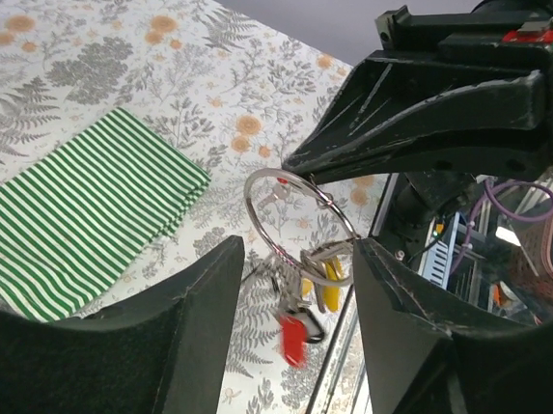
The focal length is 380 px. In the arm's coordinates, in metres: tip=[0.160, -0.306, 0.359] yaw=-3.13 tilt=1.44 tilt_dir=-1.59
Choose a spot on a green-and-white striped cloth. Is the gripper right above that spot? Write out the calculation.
Green-and-white striped cloth: pixel (78, 214)
Going straight down, the gripper lands at: (229, 365)
Error right in the picture: about -0.205 m
Error up in the picture: about 0.166 m
Picture right, in the arm's axes = (cos(yaw), sin(yaw)) = (cos(-3.13), sin(-3.13)) = (-1.000, -0.012)
Picture up, in the arm's axes = (-sin(yaw), cos(yaw)) = (0.012, -1.000)
Move = error right * picture right + error up * picture up = -0.205 * (-1.000, -0.012) + 0.166 * (0.012, -1.000) = (0.207, -0.164) m
Target = tip + move = (0.160, -0.306) + (0.207, -0.164) = (0.367, -0.470) m
Distance to move = sqrt(0.207^2 + (-0.164)^2) = 0.264 m
Lined up (within 0.02 m)? 0.264 >= 0.02, so no
